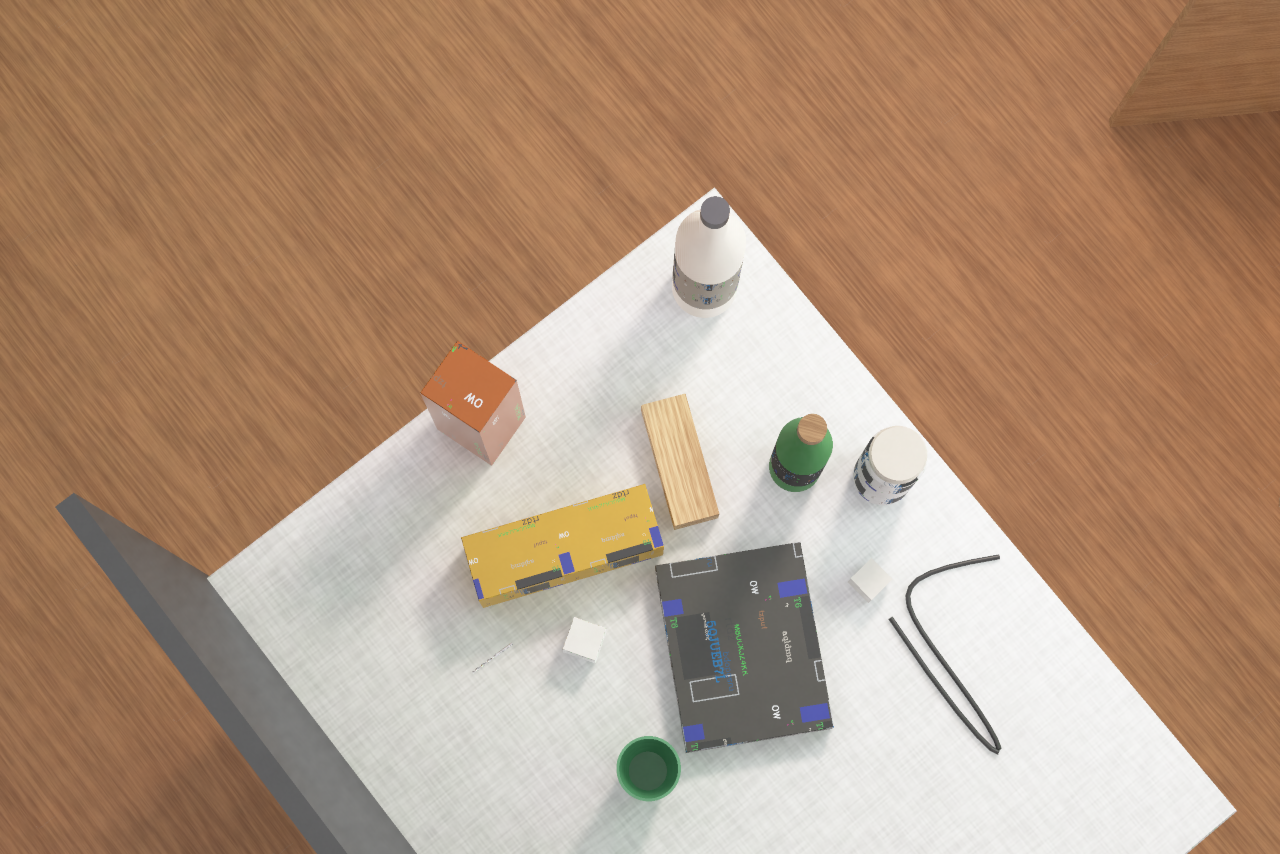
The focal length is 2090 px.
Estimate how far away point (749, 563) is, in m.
2.335
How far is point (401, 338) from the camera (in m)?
3.368
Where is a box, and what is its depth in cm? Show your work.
Position in the image: (563, 546)
Edge pixels: (471, 572), (655, 518)
Size in the image = √((655 - 471)² + (572 - 518)²) = 192 px
Real size ≈ 21.0 cm
Depth = focal length × real size / size in the image = 2090 × 21.0 / 192 = 228.6 cm
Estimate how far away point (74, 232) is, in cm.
339.8
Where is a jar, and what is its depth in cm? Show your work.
Position in the image: (890, 465)
Edge pixels: (867, 446), (913, 484)
Size in the image = √((913 - 867)² + (484 - 446)²) = 60 px
Real size ≈ 6.4 cm
Depth = focal length × real size / size in the image = 2090 × 6.4 / 60 = 222.9 cm
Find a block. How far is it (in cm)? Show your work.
Position in the image: (680, 461)
Edge pixels: (662, 399), (697, 523)
Size in the image = √((697 - 662)² + (523 - 399)²) = 129 px
Real size ≈ 14.6 cm
Depth = focal length × real size / size in the image = 2090 × 14.6 / 129 = 236.5 cm
